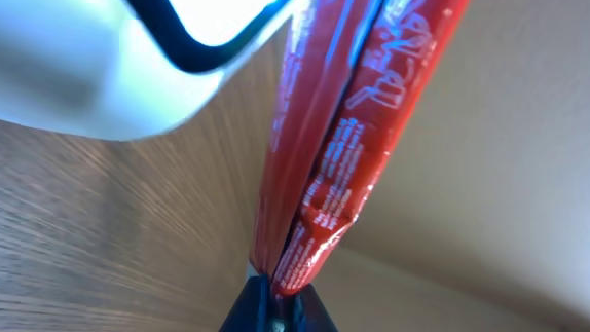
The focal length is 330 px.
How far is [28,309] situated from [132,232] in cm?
6.1

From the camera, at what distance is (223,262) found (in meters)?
0.388

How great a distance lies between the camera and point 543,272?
54.9 cm

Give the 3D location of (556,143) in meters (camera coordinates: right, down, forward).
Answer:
(0.254, -0.022, 0.333)

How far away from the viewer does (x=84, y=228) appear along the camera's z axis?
0.483ft

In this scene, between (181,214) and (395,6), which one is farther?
(181,214)

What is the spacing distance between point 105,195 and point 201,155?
0.091m

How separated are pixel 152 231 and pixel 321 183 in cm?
17.2

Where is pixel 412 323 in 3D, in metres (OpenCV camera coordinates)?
(0.257, 0.344, 0.731)

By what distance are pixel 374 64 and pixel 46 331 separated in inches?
7.05

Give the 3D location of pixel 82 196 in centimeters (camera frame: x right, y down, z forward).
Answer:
(-9.3, 1.3, 14.0)

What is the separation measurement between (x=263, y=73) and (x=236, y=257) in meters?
0.252

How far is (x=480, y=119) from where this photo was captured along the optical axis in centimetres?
33.5

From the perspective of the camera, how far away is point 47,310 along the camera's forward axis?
0.463 feet

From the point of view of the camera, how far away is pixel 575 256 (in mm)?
485

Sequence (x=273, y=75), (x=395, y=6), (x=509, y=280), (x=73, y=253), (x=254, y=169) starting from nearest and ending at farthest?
(x=395, y=6), (x=73, y=253), (x=273, y=75), (x=254, y=169), (x=509, y=280)

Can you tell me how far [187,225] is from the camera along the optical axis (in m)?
0.256

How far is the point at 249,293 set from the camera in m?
0.078

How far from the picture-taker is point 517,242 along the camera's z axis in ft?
1.633

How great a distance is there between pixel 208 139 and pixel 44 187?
4.99 inches

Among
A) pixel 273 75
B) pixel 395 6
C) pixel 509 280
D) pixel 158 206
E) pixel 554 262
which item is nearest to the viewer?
pixel 395 6

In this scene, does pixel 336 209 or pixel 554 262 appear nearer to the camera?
pixel 336 209
